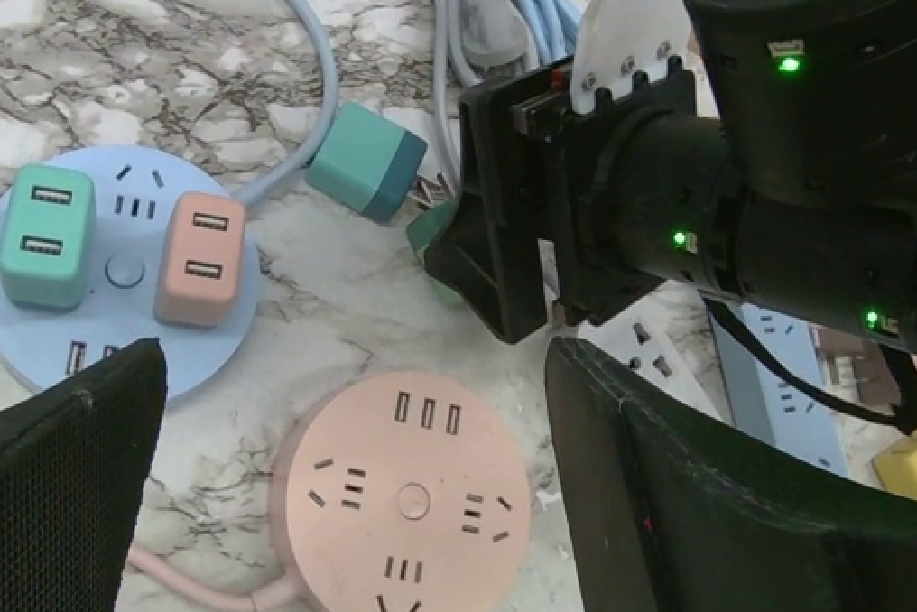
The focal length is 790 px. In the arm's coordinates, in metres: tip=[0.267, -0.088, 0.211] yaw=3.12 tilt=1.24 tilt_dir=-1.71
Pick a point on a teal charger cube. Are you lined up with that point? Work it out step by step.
Teal charger cube: at (49, 219)
Spot straight below the gripper: (206, 455)
Gap right in the picture ≈ -0.067 m
Gap up in the picture ≈ 0.067 m
Picture right, in the arm's axes = (cos(yaw), sin(yaw)) = (cos(3.12), sin(3.12)) = (-1.000, 0.022)
Picture up, in the arm's axes = (-sin(yaw), cos(yaw)) = (-0.022, -1.000)
Move = gap right · picture right + gap up · picture up = -0.067 · (-1.000, 0.022) + 0.067 · (-0.022, -1.000) = (0.066, -0.068) m
Target = tip + move = (0.267, -0.088) + (0.066, -0.068) = (0.333, -0.156) m
Length of the move = √(0.066² + (-0.068)²) = 0.095 m
Lined up (within 0.02 m)? 0.095 ≥ 0.02, so no
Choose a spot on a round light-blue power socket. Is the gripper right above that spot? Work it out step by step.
Round light-blue power socket: at (145, 176)
Spot straight below the gripper: (206, 455)
Gap right in the picture ≈ -0.038 m
Gap up in the picture ≈ 0.107 m
Picture right, in the arm's axes = (cos(yaw), sin(yaw)) = (cos(3.12), sin(3.12)) = (-1.000, 0.022)
Picture up, in the arm's axes = (-sin(yaw), cos(yaw)) = (-0.022, -1.000)
Move = gap right · picture right + gap up · picture up = -0.038 · (-1.000, 0.022) + 0.107 · (-0.022, -1.000) = (0.036, -0.108) m
Target = tip + move = (0.267, -0.088) + (0.036, -0.108) = (0.303, -0.196) m
Length of the move = √(0.036² + (-0.108)²) = 0.114 m
Lined up (within 0.02 m)? 0.114 ≥ 0.02, so no
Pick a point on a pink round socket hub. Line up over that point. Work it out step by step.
Pink round socket hub: at (399, 495)
Spot straight below the gripper: (206, 455)
Gap right in the picture ≈ 0.075 m
Gap up in the picture ≈ -0.016 m
Picture right, in the arm's axes = (cos(yaw), sin(yaw)) = (cos(3.12), sin(3.12)) = (-1.000, 0.022)
Picture up, in the arm's axes = (-sin(yaw), cos(yaw)) = (-0.022, -1.000)
Move = gap right · picture right + gap up · picture up = 0.075 · (-1.000, 0.022) + (-0.016) · (-0.022, -1.000) = (-0.075, 0.018) m
Target = tip + move = (0.267, -0.088) + (-0.075, 0.018) = (0.192, -0.070) m
Length of the move = √((-0.075)² + 0.018²) = 0.077 m
Lined up already (within 0.02 m)? 0.077 ≥ 0.02, so no
